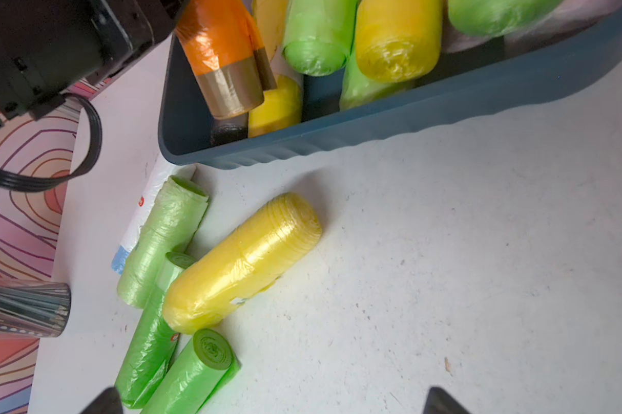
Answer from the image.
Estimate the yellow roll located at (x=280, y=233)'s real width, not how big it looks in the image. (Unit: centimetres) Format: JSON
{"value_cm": 5.0}
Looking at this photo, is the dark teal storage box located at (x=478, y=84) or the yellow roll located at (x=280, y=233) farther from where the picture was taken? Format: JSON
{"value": "yellow roll"}
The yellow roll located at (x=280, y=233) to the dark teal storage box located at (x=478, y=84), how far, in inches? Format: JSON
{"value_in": 6.0}
